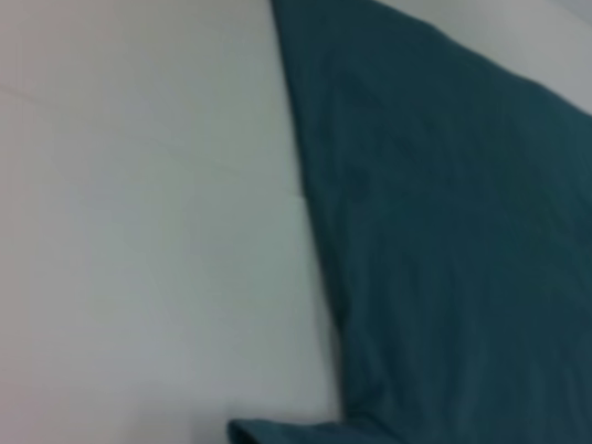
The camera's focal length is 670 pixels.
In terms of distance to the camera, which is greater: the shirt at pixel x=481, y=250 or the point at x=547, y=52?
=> the point at x=547, y=52
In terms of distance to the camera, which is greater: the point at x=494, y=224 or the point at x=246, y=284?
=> the point at x=494, y=224
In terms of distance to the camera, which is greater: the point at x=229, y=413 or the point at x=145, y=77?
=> the point at x=145, y=77
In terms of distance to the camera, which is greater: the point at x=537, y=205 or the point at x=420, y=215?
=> the point at x=537, y=205
